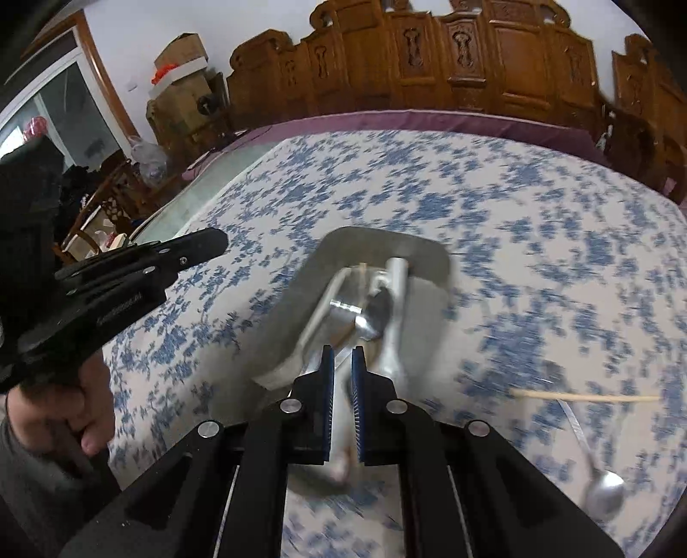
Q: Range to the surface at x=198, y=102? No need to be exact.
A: ~121 cm
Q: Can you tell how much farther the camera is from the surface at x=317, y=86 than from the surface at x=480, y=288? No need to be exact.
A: ~86 cm
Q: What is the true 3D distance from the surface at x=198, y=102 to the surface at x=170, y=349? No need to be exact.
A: ~173 cm
